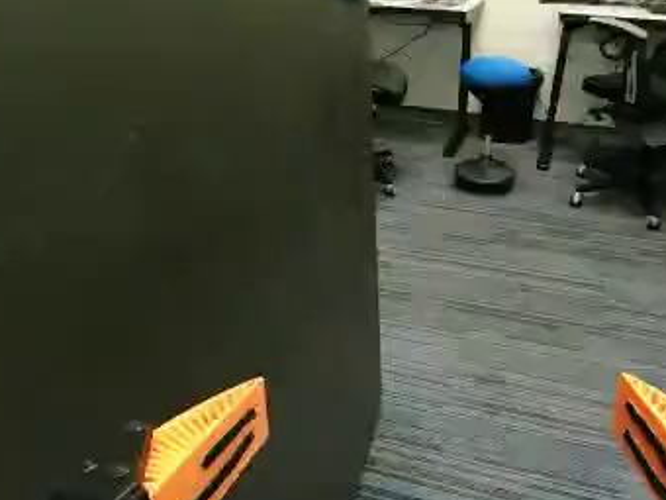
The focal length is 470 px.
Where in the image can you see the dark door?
(79, 165)

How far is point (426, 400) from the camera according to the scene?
4.140ft

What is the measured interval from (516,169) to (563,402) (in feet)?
5.501

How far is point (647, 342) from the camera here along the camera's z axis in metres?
1.337

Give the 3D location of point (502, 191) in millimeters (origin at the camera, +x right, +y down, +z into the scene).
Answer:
(874, -311, 2329)

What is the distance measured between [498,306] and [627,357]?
45.2 centimetres

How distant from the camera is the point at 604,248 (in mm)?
1809

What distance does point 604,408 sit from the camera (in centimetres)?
115.0

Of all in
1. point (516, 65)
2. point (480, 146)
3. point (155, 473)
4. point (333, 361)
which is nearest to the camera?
point (155, 473)

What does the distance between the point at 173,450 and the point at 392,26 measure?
10.819 feet

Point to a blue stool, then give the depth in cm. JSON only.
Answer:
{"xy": [500, 73], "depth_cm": 198.5}

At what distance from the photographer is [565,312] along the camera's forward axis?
1.503m

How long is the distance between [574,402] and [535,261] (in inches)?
28.27

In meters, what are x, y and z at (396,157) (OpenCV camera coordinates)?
(0.382, -0.545, 2.786)

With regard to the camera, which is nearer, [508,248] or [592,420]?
[592,420]

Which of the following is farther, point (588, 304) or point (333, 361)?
point (588, 304)

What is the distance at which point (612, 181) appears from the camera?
89.57 inches

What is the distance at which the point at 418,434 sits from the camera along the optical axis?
1.178m

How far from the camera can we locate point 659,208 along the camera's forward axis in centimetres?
204.7
